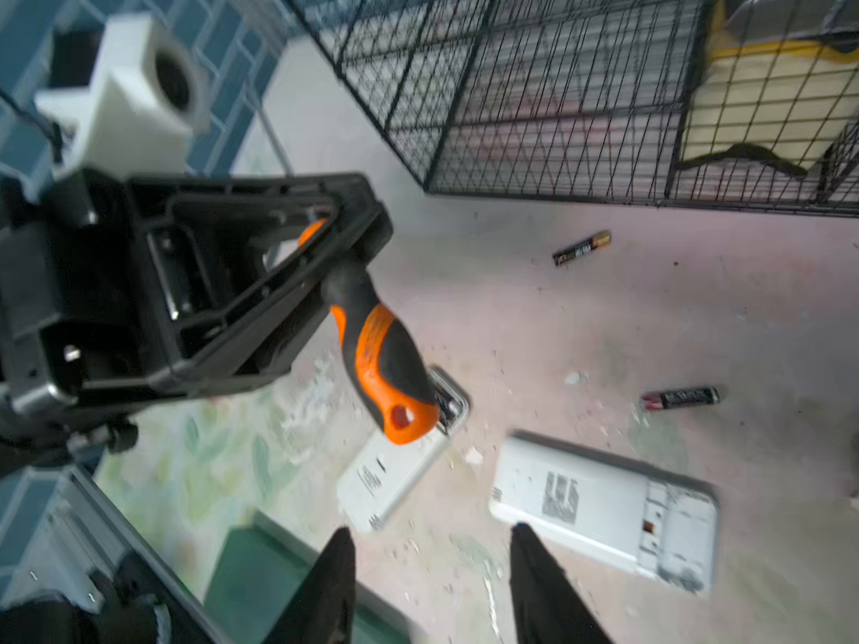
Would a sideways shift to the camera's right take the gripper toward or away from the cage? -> Toward.
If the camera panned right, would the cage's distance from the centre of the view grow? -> No.
